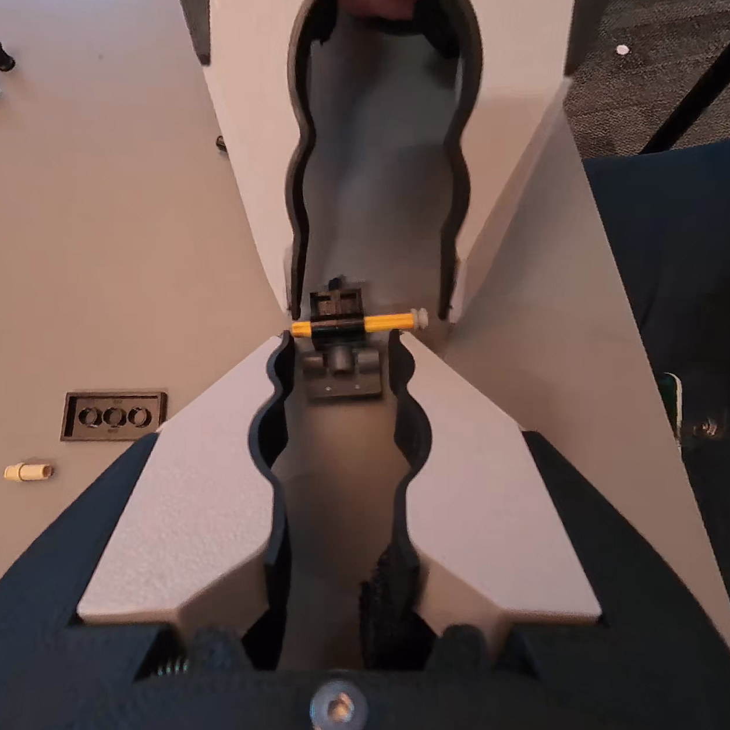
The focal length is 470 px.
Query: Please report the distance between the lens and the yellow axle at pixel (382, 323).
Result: 0.138 m
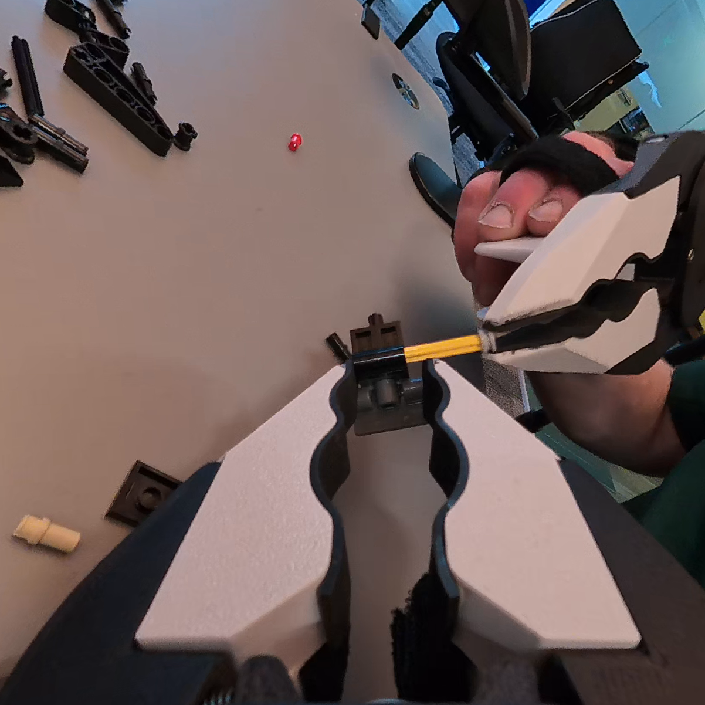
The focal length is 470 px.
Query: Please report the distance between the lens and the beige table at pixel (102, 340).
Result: 0.147 m
